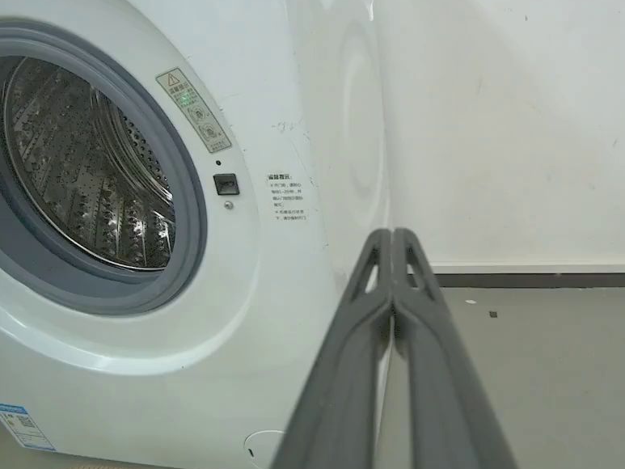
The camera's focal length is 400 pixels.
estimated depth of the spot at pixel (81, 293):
56.6 cm
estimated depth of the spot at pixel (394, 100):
80.1 cm
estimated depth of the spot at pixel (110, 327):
57.5 cm
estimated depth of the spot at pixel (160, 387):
57.1 cm
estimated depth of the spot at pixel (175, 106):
39.3 cm
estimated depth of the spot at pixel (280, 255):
41.4 cm
